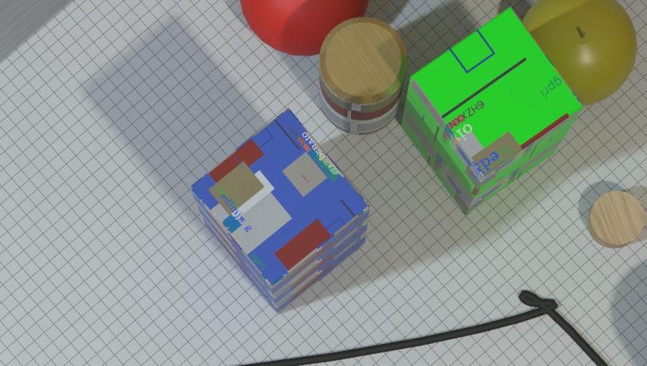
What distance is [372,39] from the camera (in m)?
1.527

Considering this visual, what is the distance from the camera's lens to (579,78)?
1596 mm

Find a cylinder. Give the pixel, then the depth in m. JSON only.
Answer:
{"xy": [616, 219], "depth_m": 1.625}

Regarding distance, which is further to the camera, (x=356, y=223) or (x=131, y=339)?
(x=131, y=339)

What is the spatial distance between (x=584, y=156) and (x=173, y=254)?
0.894ft

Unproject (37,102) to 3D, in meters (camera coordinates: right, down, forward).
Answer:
(-0.185, -0.052, 1.658)

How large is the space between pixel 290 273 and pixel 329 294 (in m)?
0.196

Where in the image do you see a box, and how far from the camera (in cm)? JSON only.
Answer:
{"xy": [282, 210], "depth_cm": 144.1}

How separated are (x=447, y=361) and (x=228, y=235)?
0.248 m

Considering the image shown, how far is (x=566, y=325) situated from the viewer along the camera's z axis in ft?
5.361

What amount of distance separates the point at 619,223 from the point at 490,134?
0.195 m

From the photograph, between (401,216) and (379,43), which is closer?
(379,43)

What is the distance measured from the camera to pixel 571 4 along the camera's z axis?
63.00 inches

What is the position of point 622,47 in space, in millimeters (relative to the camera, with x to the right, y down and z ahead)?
(187, -85, 1600)

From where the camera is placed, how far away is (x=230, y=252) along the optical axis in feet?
5.243

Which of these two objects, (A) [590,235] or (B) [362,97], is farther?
(A) [590,235]

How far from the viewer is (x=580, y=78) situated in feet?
5.237

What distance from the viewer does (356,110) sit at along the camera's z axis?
1.553m

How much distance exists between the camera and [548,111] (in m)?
1.463
